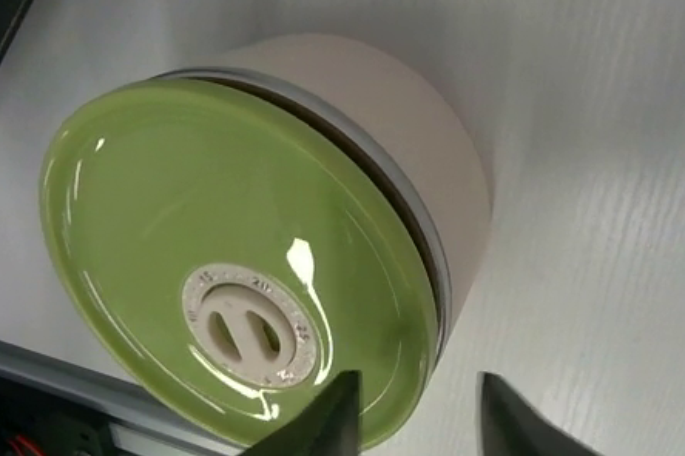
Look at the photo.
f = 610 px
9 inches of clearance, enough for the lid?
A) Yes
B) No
A)
